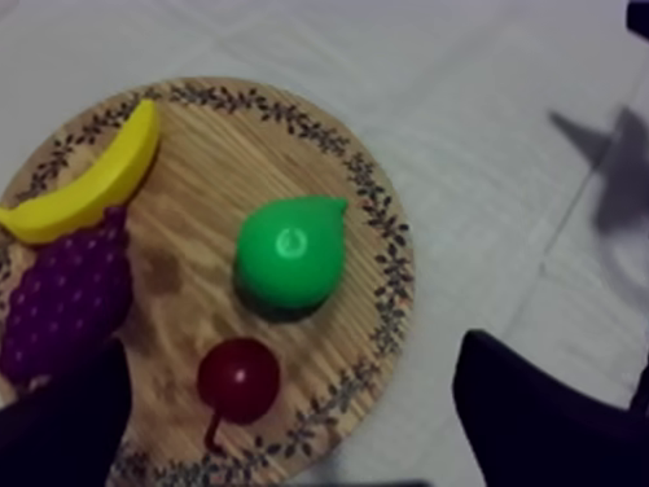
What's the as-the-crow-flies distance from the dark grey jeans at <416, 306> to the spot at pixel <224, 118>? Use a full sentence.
I don't see any dark grey jeans in this image.
Find the distance between the spot at pixel <299, 349> and the camera. Use a full sentence.
The estimated depth of the spot at pixel <299, 349> from the camera is 0.330 m.
Estimate the true distance between the pear at <289, 253> and the spot at pixel <352, 420>. Use a full sentence.
The straight-line distance between the pear at <289, 253> and the spot at pixel <352, 420> is 0.116 m.
Does this frame include the small red fruit? True or false?
True.
